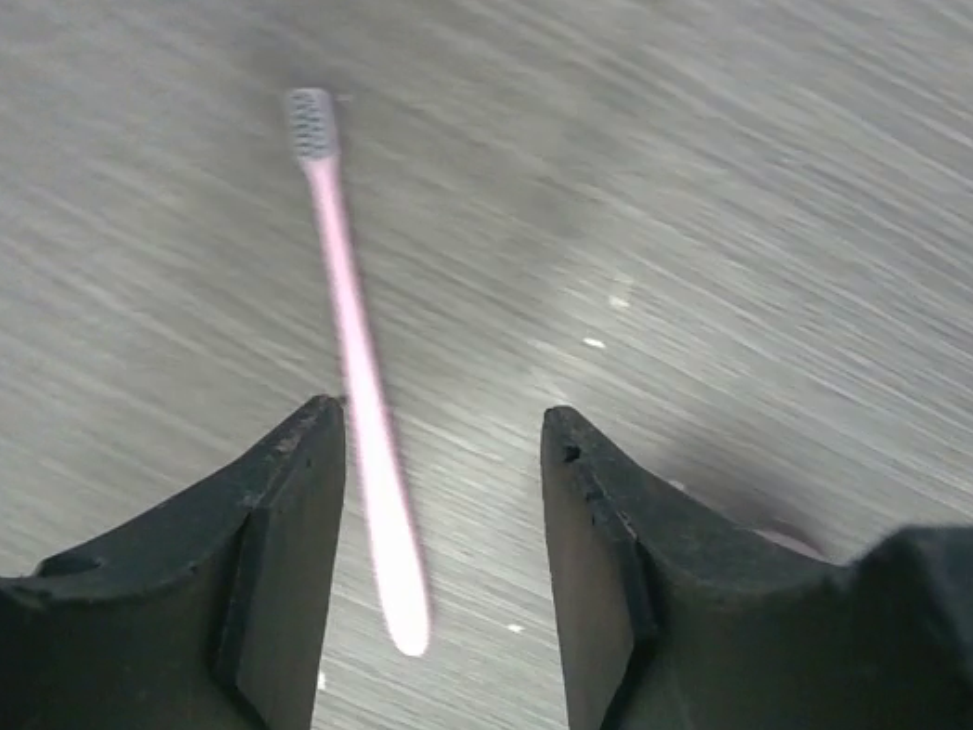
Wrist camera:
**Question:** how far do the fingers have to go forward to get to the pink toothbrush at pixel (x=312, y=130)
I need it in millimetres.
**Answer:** 110 millimetres

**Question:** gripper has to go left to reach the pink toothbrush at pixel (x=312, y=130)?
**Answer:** Yep

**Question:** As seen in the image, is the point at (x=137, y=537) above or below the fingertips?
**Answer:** Below

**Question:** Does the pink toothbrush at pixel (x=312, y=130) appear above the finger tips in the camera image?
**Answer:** Yep

